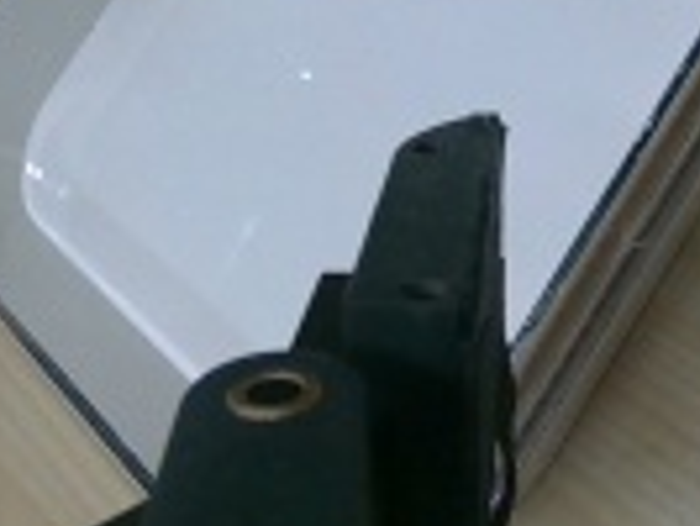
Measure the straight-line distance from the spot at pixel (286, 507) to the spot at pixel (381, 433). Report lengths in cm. They're about 1.5 cm apart.
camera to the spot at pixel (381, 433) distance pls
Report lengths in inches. About 3.1 in.
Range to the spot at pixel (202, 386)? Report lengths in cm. About 7.5 cm.
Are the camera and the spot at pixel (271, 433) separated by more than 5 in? No.
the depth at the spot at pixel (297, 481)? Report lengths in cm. The camera is 6.6 cm from the spot at pixel (297, 481).
